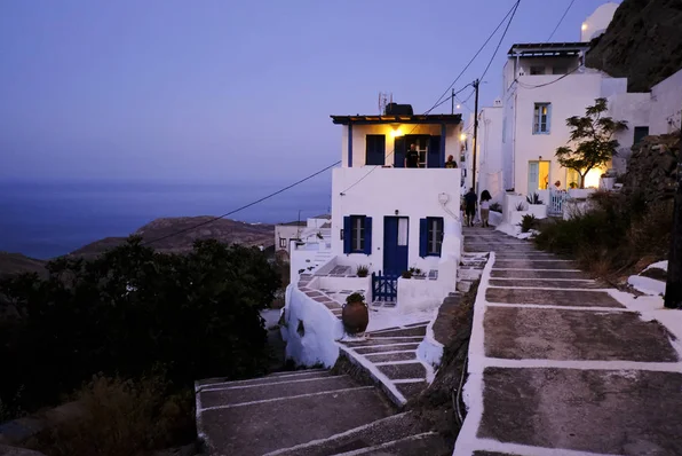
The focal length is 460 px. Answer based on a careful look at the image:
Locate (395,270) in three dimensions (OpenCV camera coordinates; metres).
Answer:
(1.80, 1.42, 15.07)

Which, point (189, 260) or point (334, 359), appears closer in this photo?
point (334, 359)

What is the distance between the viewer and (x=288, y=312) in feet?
39.7

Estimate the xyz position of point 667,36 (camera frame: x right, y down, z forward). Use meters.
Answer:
(16.57, -9.72, 23.06)

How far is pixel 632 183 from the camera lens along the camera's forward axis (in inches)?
387

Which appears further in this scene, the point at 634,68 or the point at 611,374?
the point at 634,68

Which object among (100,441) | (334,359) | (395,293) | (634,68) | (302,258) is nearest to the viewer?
(100,441)

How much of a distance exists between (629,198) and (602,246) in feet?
5.04

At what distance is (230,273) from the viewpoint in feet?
36.8

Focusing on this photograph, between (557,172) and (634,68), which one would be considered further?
(634,68)

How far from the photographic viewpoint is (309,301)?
1031 cm

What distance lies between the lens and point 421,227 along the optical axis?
14806 mm

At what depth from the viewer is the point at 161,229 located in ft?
167

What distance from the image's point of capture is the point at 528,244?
12.5 metres

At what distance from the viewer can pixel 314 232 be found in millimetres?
24378

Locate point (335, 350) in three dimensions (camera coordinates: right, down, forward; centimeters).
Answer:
(-10, 230, 859)

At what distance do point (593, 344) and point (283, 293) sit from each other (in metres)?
19.7

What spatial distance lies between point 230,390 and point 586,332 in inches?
197

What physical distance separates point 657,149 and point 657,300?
4787 millimetres

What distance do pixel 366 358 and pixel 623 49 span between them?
28105mm

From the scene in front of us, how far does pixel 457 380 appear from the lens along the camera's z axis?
419 centimetres

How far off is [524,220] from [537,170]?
6.15m

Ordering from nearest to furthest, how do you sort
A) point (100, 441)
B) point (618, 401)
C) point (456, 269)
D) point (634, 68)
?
point (618, 401)
point (100, 441)
point (456, 269)
point (634, 68)
